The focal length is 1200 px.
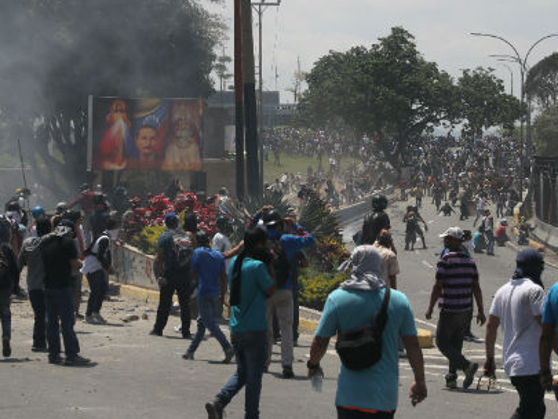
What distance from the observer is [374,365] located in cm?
641

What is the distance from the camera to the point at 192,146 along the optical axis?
125ft

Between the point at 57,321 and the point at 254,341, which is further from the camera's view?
the point at 57,321

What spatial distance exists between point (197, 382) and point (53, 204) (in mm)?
42583

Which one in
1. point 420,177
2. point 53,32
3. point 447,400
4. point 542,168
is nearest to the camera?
point 447,400

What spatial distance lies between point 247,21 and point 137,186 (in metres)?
29.7

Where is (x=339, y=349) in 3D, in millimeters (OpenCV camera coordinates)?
(325, 750, 6420)

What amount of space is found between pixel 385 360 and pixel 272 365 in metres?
6.86

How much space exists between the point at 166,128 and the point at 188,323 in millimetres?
22636

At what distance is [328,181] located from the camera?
59882 mm

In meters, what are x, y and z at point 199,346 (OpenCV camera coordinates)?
(-0.97, 1.66, 14.61)

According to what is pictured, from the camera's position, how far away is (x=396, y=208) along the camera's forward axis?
60014 mm

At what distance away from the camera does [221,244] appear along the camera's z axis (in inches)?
596

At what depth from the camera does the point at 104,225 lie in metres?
18.7

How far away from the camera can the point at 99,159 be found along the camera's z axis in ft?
124

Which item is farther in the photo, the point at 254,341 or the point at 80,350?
the point at 80,350

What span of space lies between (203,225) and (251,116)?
9.31 ft

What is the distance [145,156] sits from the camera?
3791 cm

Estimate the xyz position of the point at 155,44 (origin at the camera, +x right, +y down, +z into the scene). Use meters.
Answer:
(-5.67, -7.54, 55.19)

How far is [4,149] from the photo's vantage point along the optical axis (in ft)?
198

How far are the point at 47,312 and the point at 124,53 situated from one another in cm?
4148

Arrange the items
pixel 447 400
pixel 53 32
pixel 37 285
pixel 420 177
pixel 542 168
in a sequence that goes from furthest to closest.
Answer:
pixel 420 177 > pixel 53 32 > pixel 542 168 > pixel 37 285 > pixel 447 400

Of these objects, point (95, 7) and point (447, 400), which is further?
point (95, 7)
